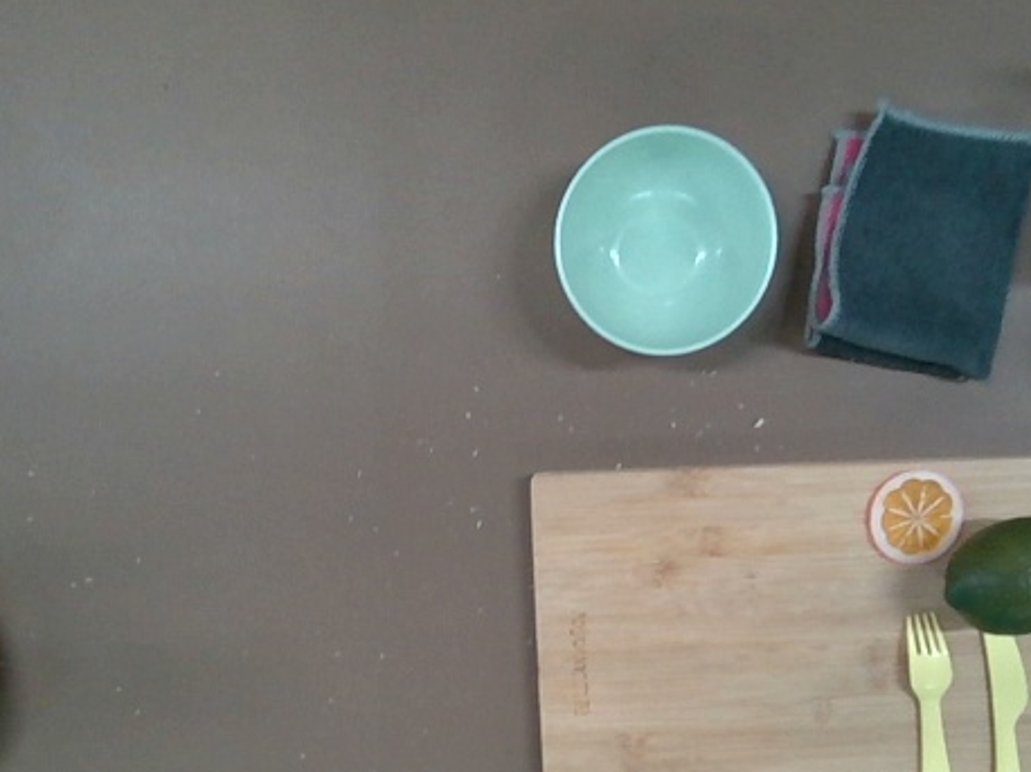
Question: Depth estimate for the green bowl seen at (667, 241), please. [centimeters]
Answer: 50.7 cm

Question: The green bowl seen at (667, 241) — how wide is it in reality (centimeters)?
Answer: 12.0 cm

